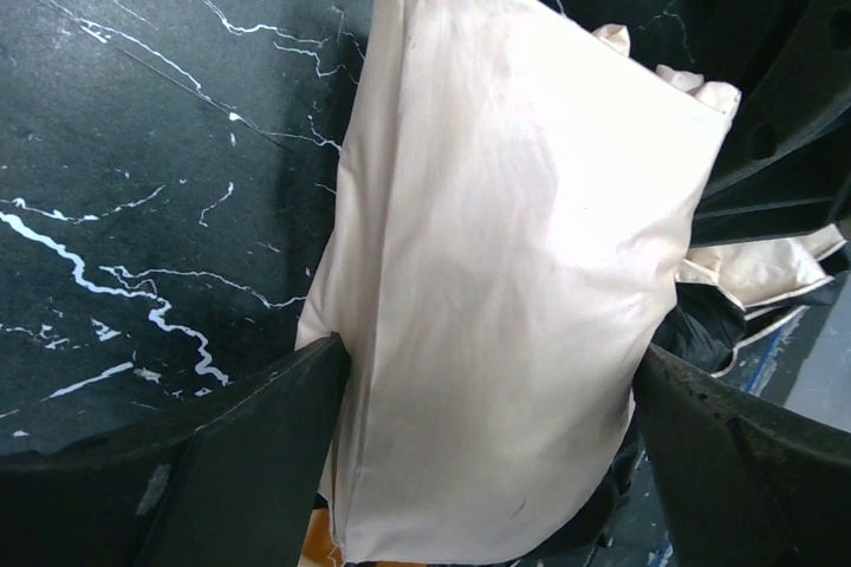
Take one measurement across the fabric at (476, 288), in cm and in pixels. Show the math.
Physical size ≈ 8.0 cm
Edges: (326, 253), (654, 330)
Size in the image = √((654 - 326)² + (330 - 253)²) = 337 px
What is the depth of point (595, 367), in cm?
11.7
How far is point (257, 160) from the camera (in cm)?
13.1
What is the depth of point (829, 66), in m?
0.104
